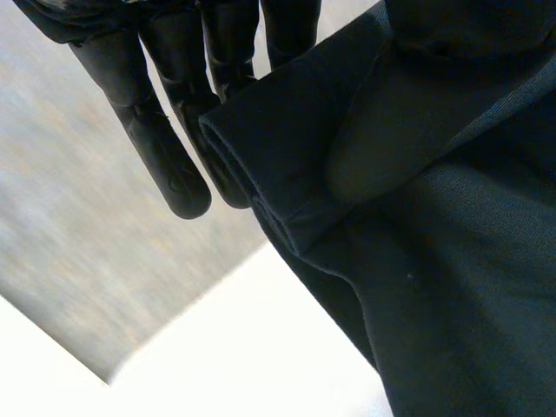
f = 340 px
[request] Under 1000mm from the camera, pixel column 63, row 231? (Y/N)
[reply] Y.
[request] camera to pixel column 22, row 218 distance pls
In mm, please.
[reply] 592mm.
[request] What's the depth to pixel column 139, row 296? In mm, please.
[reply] 678mm.
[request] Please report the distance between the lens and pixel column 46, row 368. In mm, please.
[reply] 562mm.
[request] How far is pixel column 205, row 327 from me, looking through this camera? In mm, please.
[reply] 607mm.
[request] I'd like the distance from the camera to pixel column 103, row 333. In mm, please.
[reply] 669mm.
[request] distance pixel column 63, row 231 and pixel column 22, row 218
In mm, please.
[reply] 68mm.
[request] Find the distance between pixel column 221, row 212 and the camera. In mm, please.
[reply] 704mm.
